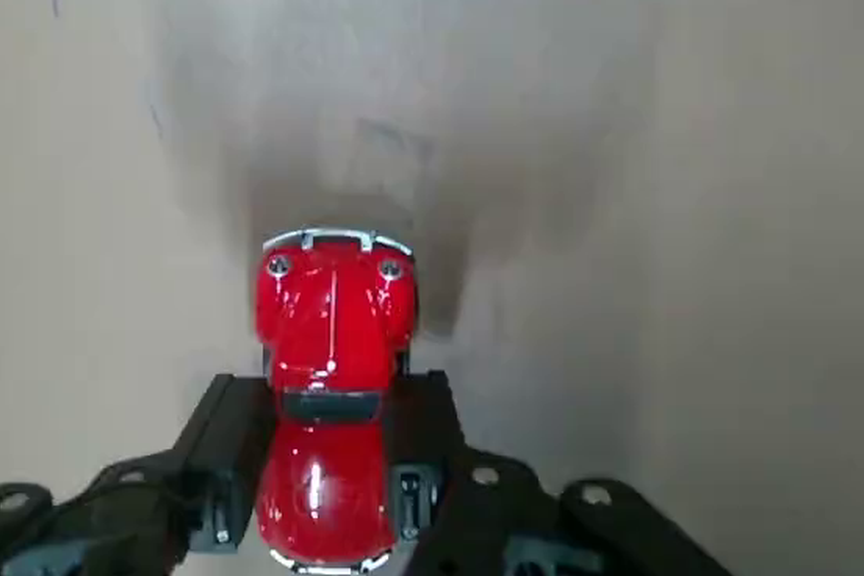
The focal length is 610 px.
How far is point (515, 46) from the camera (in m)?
0.17
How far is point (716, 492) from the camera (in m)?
0.20
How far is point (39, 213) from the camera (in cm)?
19.0
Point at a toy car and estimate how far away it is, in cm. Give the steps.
Position in the image: (337, 306)
Edge pixels: (336, 229), (336, 420)
Size in pixels = 420 - 229 = 191 px
Physical size ≈ 4.9 cm
Distance = focal length * physical size / size in pixels = 610 * 4.9 / 191 = 15.6 cm
